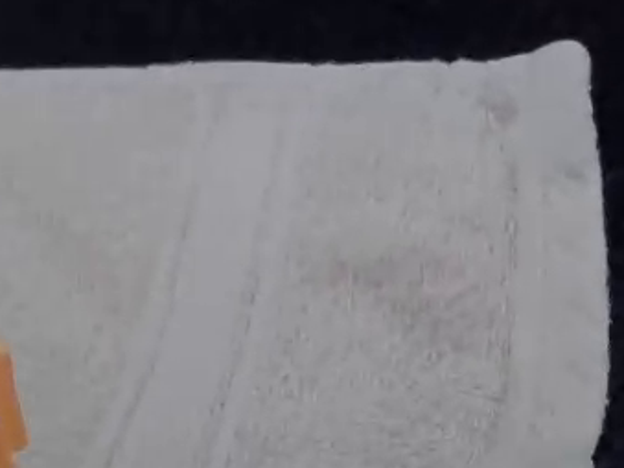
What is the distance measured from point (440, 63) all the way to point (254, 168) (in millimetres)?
47

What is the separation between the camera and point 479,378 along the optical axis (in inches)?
6.99

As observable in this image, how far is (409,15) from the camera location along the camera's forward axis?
0.757ft

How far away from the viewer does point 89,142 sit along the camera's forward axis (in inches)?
9.01

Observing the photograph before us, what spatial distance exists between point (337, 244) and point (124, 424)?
0.055m

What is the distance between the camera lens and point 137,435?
0.186 m

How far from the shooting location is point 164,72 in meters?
0.236

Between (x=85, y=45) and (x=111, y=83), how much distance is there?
1.9cm

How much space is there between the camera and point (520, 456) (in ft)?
0.551

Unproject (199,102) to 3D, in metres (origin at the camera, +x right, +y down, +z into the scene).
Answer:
(-0.025, -0.030, 0.228)

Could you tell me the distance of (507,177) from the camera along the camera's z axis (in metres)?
0.199

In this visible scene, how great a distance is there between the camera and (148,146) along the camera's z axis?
0.735 feet

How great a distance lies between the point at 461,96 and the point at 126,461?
102 millimetres

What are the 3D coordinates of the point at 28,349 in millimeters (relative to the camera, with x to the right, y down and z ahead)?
(-59, 24, 201)

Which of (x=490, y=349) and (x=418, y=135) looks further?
(x=418, y=135)

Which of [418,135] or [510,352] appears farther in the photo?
[418,135]

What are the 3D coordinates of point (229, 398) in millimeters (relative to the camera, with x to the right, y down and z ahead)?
(-15, 30, 186)

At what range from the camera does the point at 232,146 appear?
21.9 cm

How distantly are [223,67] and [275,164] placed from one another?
0.033 metres

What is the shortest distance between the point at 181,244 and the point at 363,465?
6.2 centimetres

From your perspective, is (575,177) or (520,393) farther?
(575,177)
